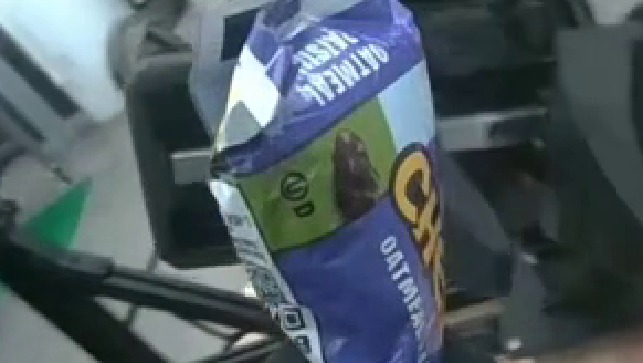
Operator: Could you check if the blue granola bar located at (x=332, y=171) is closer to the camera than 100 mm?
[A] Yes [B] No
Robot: [A]
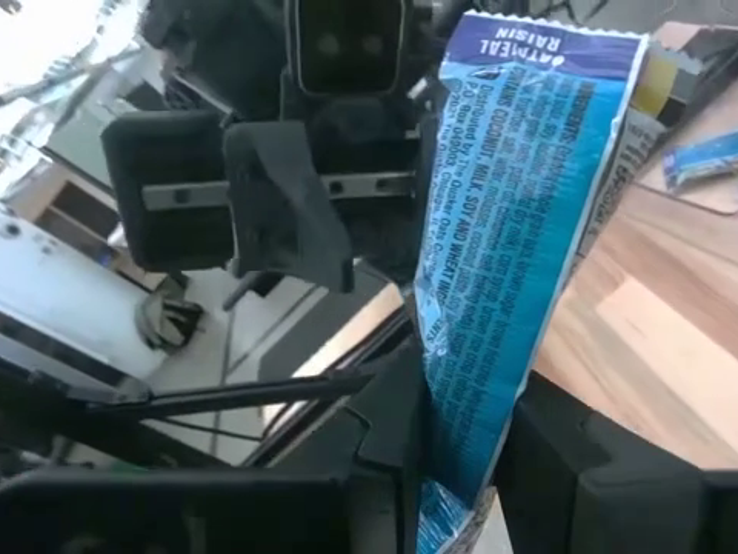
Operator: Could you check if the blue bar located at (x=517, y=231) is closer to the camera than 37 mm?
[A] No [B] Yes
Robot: [A]
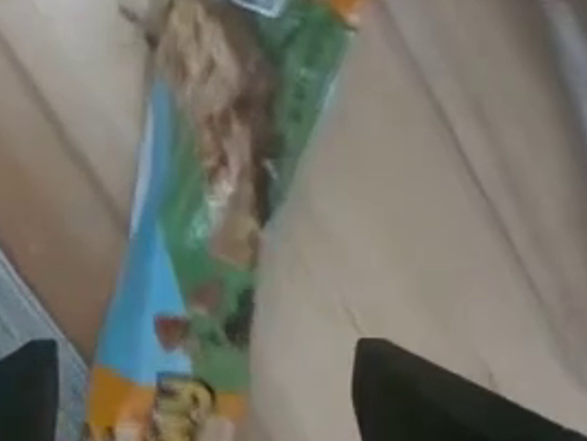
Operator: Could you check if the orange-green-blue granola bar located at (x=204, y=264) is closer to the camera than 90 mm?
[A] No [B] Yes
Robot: [A]
